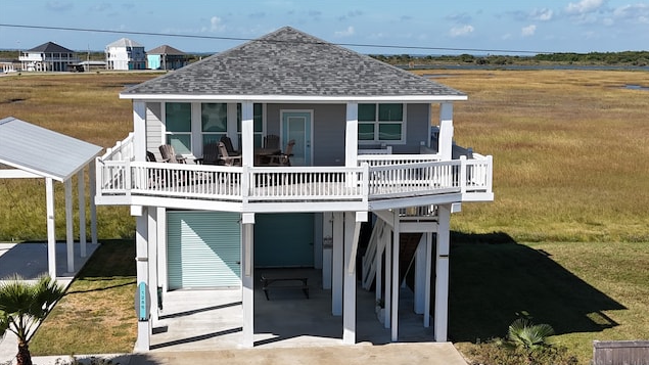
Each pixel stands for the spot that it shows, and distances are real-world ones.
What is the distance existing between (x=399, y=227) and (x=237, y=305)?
5.58 m

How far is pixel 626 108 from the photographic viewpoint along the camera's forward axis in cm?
7336

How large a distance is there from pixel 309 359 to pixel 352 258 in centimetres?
253

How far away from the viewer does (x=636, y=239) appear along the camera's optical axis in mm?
30366

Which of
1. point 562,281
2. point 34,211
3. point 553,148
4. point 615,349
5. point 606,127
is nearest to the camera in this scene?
point 615,349

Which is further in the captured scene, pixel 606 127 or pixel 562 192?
pixel 606 127

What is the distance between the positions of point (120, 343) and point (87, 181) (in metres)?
20.8

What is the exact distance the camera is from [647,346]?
627 inches

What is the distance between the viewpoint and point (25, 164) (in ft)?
69.5

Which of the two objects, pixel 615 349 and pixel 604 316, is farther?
pixel 604 316

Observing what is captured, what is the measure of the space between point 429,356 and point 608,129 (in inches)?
1748

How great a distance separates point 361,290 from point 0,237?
14.3 metres

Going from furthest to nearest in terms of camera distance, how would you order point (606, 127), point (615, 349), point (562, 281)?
point (606, 127) → point (562, 281) → point (615, 349)

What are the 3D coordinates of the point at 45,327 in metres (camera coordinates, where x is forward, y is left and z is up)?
(19.50, 6.98, -3.63)

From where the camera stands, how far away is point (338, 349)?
1831cm

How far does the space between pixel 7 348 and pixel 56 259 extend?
8.29 meters

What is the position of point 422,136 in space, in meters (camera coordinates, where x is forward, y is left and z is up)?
(21.16, -2.66, 1.25)

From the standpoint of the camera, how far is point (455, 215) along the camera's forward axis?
3296 cm

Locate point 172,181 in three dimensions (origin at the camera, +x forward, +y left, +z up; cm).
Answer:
(1756, 343, 2)

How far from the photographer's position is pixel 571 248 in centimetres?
2852

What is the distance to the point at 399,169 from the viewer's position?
17.6 metres

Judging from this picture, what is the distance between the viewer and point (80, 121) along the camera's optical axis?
57.7 meters

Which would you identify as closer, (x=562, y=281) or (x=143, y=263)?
(x=143, y=263)
